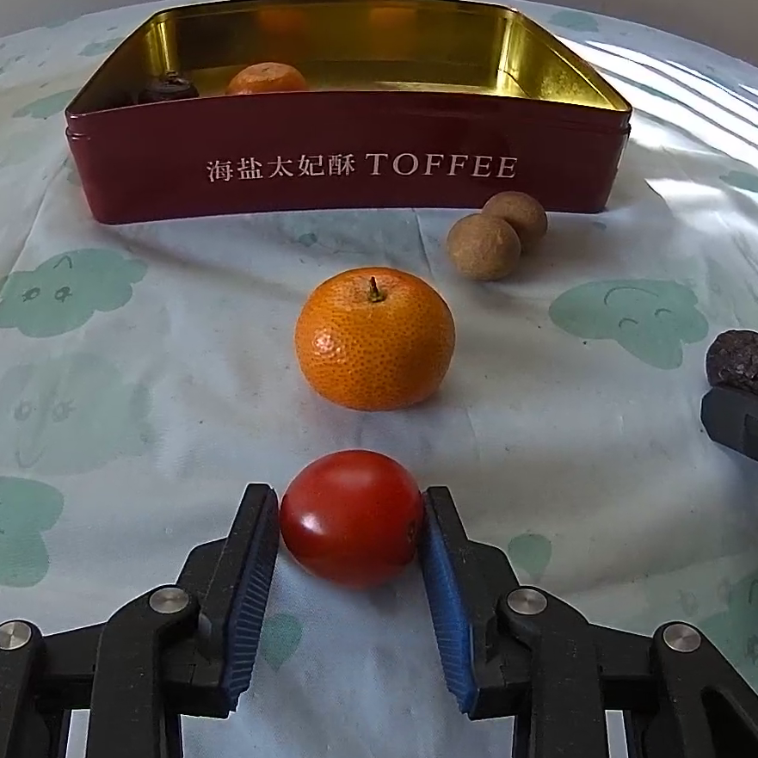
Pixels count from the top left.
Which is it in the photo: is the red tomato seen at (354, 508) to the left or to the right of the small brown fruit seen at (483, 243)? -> left
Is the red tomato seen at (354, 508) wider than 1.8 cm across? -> yes
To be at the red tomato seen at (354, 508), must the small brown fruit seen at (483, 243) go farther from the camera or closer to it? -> closer
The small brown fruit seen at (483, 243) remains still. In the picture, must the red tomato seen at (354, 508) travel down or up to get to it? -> up
